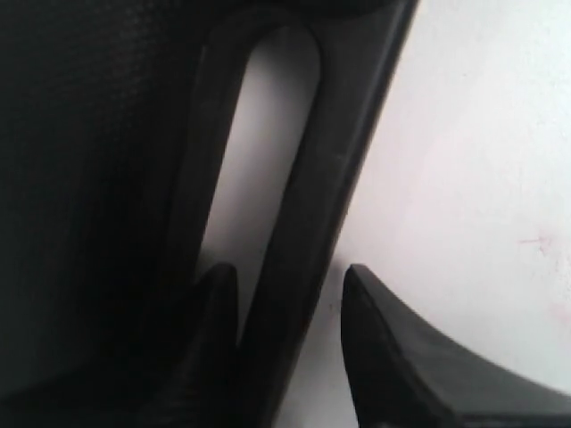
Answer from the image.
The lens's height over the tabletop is 12.6 centimetres.
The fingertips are 1.7 centimetres off the tabletop.
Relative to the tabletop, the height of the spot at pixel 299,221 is 3.7 centimetres.
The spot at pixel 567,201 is 0.0 centimetres above the tabletop.
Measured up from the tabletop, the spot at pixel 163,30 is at 4.7 centimetres.
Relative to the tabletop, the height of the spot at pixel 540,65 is 0.0 centimetres.
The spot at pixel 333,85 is 3.8 centimetres above the tabletop.
